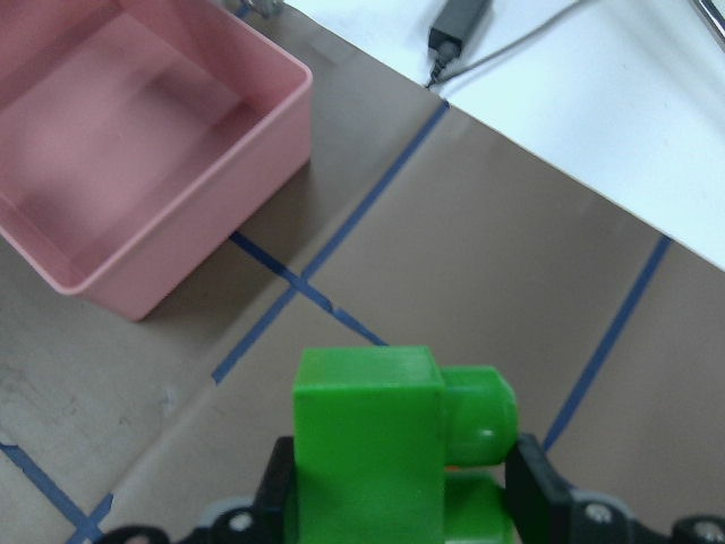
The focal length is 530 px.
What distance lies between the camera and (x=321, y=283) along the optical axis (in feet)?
1.50

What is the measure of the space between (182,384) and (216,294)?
0.263 ft

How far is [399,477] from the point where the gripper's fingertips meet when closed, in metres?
0.02

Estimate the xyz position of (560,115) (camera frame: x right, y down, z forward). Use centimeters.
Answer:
(19.7, -15.8, 53.1)

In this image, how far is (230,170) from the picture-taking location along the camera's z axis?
38.0cm

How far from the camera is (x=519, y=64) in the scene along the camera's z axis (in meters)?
0.55

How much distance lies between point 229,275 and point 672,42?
532 mm

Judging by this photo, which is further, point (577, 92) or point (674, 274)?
point (577, 92)

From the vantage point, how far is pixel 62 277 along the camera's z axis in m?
0.39

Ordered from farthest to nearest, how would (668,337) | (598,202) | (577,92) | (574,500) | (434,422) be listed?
(577,92)
(598,202)
(668,337)
(434,422)
(574,500)

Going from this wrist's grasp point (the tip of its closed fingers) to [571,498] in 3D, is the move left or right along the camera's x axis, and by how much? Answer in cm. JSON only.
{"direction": "right", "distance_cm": 3.4}

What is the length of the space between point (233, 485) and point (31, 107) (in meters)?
0.42

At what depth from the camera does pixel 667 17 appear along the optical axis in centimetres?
58.5

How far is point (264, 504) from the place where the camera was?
117 mm

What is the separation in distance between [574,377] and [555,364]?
1.8cm

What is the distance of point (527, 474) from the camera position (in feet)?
0.44

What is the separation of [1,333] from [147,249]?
18.6 centimetres

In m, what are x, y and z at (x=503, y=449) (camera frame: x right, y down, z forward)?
(0.039, 0.050, 0.147)

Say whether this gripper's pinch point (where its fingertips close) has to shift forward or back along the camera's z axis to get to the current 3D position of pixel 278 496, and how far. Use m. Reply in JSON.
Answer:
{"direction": "back", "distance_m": 0.039}

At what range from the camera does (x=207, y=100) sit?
53.0 cm

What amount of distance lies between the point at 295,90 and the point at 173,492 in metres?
0.33

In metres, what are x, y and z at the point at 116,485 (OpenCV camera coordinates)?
(-0.188, 0.161, 0.397)

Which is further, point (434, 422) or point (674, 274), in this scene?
point (674, 274)

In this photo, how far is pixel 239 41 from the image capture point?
44.4 cm

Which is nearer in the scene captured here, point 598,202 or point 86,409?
point 86,409

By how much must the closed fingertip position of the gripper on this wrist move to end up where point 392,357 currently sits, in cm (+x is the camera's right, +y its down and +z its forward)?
(-0.3, -3.1, 0.4)

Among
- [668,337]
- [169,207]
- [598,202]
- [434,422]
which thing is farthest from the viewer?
[598,202]
